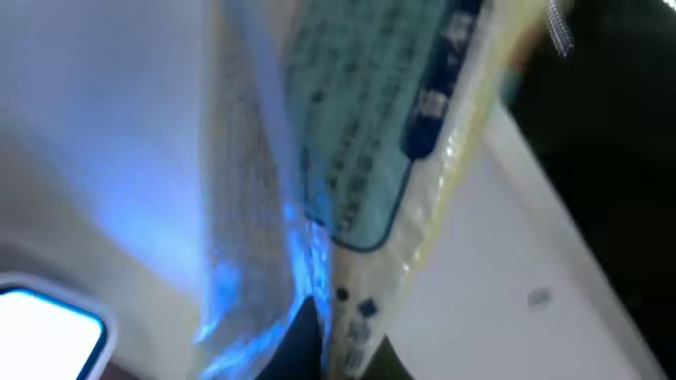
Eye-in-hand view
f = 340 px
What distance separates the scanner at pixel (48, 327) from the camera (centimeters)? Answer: 21.6 centimeters
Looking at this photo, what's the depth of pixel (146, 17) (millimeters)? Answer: 213 millimeters
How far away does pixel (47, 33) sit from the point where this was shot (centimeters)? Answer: 21.2 centimeters
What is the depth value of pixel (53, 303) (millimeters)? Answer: 225 millimeters
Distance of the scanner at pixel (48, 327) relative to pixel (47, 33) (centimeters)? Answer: 18.6 centimeters
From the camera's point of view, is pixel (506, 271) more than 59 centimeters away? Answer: No
